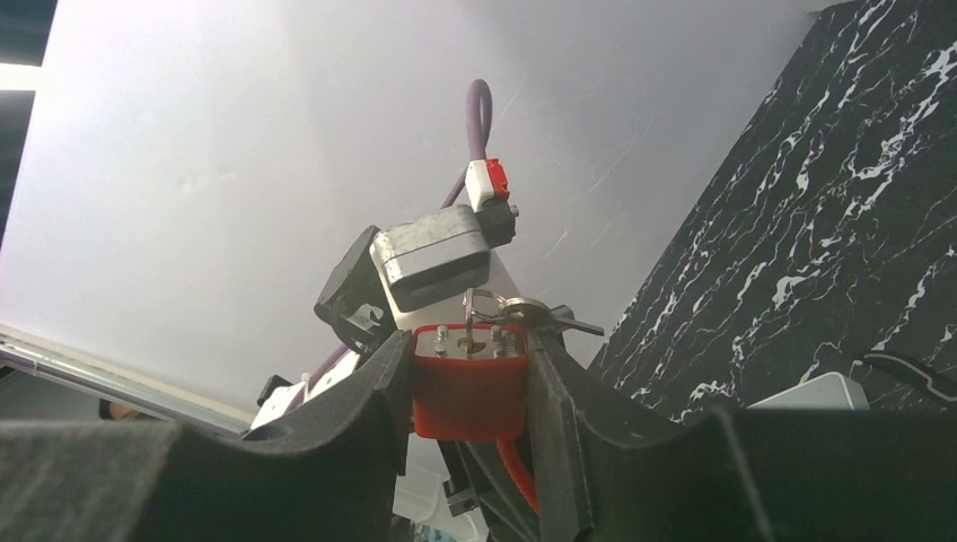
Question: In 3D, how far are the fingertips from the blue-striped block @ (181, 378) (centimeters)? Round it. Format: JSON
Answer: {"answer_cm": null}

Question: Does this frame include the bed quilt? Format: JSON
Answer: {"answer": false}

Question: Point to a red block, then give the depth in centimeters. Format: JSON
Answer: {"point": [468, 398], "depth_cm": 13}

